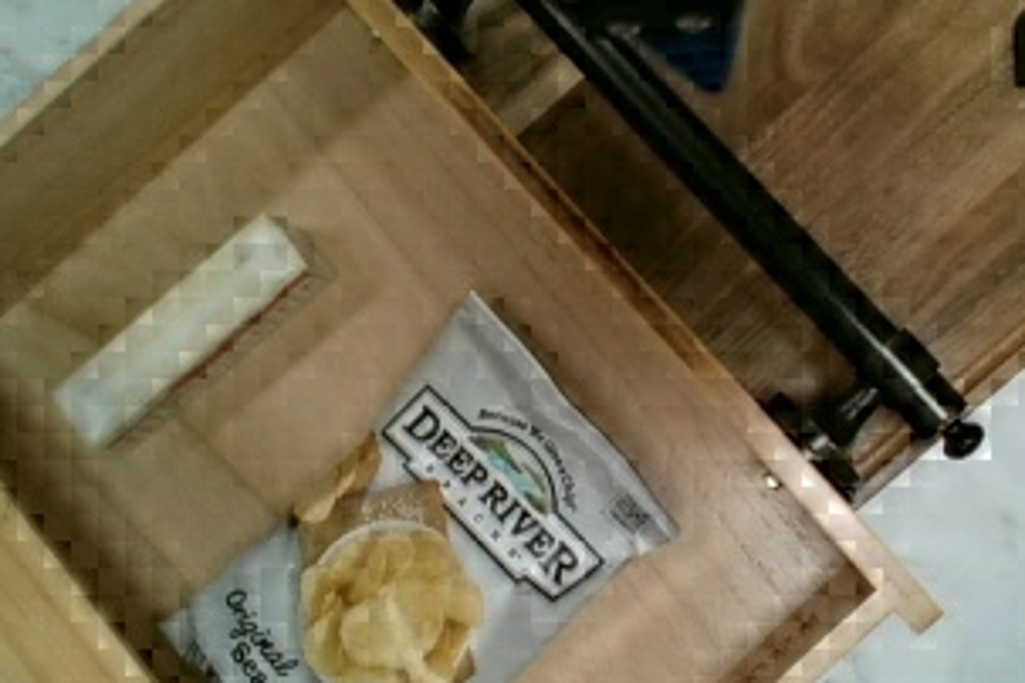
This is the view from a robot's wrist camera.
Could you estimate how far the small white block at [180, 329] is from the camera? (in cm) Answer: about 42.5 centimetres
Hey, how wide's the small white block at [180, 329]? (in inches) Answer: about 1.2 inches
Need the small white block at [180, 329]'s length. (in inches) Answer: about 4.5 inches
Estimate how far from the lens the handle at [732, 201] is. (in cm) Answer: about 38.6 centimetres
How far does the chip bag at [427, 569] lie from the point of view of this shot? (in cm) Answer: about 40.4 centimetres
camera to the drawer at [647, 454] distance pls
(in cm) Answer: about 43.7 centimetres
